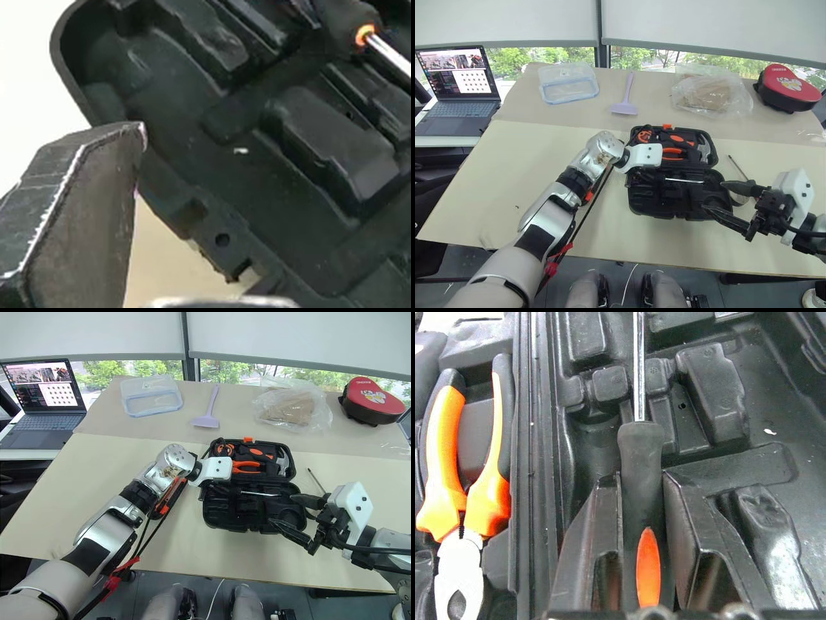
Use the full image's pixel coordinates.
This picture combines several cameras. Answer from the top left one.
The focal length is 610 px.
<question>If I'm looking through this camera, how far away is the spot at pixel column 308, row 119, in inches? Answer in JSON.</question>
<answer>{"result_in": 8}</answer>
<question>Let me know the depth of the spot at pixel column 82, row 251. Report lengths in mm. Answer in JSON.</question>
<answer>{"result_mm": 74}</answer>
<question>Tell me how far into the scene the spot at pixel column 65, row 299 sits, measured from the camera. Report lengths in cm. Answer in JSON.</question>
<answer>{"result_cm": 7}</answer>
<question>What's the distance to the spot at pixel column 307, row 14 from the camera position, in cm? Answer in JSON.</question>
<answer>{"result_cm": 24}</answer>
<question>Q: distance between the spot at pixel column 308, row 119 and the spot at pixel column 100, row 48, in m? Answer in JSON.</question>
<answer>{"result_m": 0.09}</answer>
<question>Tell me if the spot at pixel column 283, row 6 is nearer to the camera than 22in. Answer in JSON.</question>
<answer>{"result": true}</answer>
